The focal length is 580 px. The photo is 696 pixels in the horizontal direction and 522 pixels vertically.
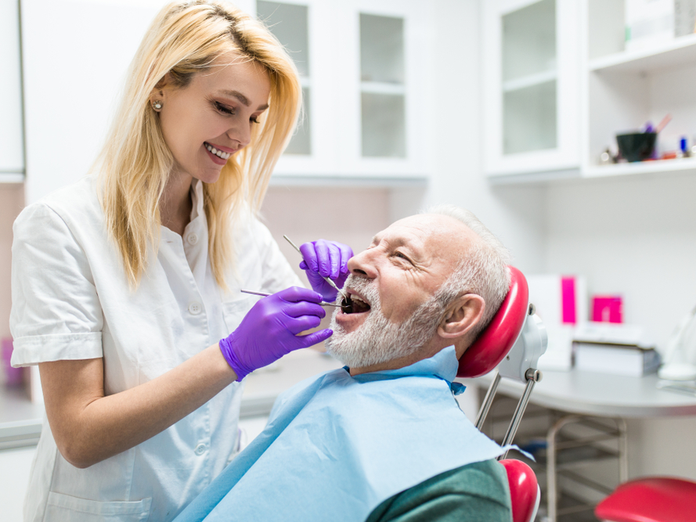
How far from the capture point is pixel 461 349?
1186mm

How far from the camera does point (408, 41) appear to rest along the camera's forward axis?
254cm

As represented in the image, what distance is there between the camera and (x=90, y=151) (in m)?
1.97

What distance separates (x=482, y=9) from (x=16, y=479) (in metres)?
2.61

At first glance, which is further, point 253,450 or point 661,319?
point 661,319

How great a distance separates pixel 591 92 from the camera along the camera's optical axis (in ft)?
7.46

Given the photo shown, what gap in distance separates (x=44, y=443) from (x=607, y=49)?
2.35m

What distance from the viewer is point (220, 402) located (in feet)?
4.12

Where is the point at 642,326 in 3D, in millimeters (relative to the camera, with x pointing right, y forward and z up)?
(1263, 2514, -282)

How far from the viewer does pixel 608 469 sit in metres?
2.74

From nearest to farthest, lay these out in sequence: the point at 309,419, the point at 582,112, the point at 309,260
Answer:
the point at 309,419 → the point at 309,260 → the point at 582,112

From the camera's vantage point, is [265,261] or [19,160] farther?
[19,160]

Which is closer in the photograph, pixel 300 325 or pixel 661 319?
pixel 300 325

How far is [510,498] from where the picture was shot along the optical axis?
101cm

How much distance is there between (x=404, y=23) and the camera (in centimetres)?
253

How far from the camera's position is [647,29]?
6.96ft

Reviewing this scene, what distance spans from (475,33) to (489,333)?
2017 mm

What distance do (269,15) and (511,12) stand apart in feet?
3.57

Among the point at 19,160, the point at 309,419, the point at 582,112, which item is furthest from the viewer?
the point at 582,112

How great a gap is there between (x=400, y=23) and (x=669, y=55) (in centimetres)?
107

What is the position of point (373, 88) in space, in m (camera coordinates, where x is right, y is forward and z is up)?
(0.11, 2.50, 0.74)

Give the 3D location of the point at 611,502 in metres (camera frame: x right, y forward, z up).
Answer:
(0.78, 1.73, -0.71)

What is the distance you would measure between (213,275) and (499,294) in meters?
0.63
